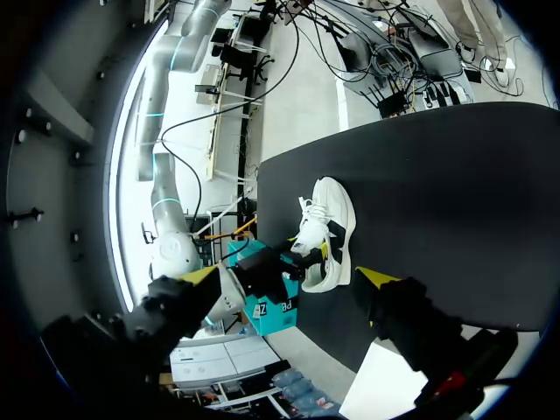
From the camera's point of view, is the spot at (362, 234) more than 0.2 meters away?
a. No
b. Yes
b.
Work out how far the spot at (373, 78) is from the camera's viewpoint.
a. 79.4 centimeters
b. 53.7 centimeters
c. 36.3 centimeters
a.
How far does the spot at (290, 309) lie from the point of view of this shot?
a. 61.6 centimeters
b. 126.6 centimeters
a.
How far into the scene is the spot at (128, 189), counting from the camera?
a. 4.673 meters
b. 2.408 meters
b.
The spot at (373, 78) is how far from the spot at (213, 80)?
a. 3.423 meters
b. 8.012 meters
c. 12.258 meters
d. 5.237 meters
a.
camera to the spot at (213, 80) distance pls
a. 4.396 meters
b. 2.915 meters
b.
